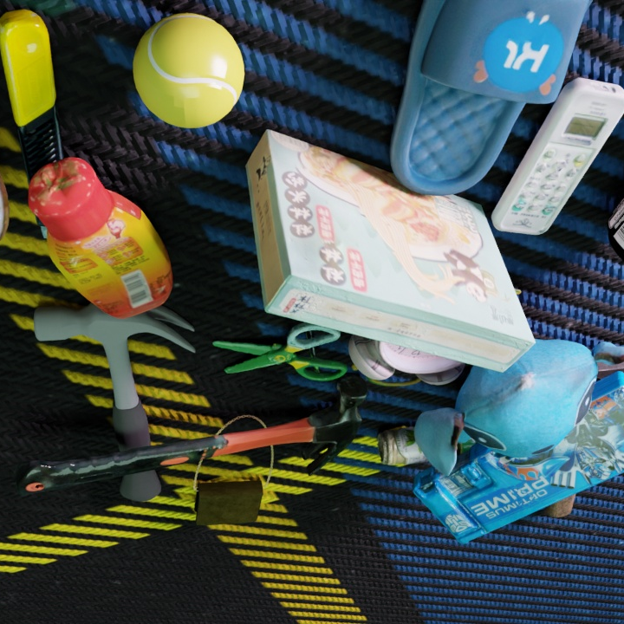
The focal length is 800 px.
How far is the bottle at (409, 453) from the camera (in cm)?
85.7
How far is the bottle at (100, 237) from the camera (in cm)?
56.2
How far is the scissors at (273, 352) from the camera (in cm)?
71.0
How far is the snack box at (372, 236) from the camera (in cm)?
55.6
